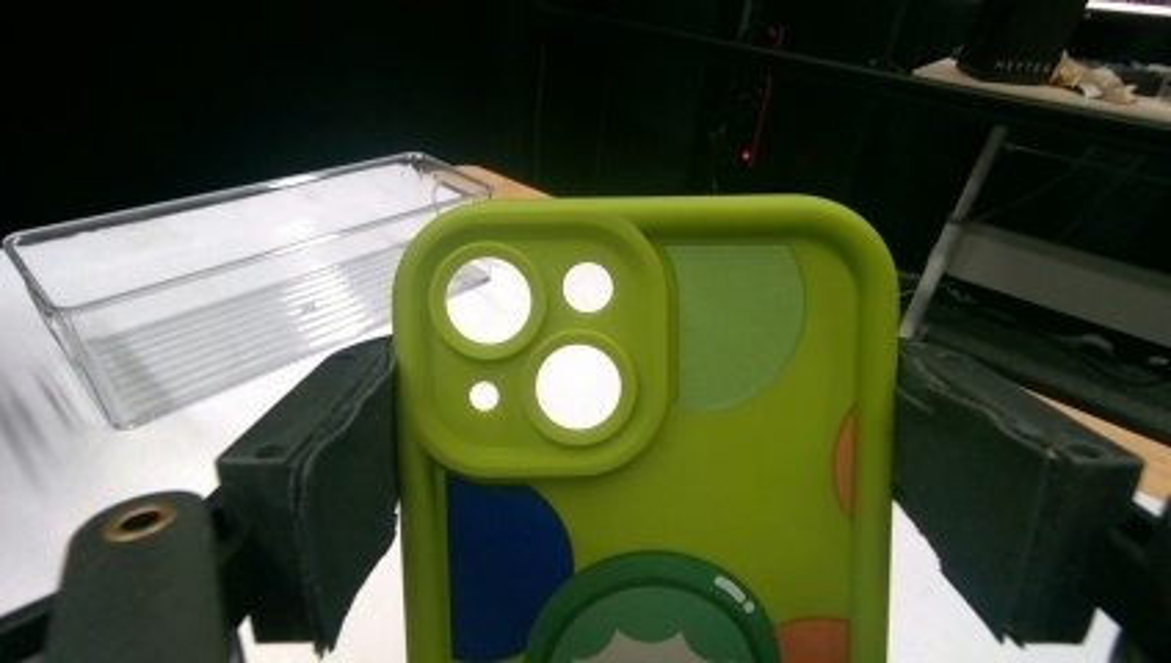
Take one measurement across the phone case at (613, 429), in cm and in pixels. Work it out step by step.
Real size ≈ 7.0 cm
Edge pixels: (401, 429), (890, 429)
Size in pixels = 890 - 401 = 489 px
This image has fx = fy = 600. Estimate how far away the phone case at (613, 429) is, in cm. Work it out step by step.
Depth = focal length * real size / size in pixels = 600 * 7.0 / 489 = 8.6 cm
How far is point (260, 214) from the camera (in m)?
0.425
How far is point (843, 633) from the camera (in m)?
0.089
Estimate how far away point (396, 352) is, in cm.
8.6
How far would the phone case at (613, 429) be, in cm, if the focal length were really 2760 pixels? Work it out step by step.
Depth = focal length * real size / size in pixels = 2760 * 7.0 / 489 = 39.5 cm
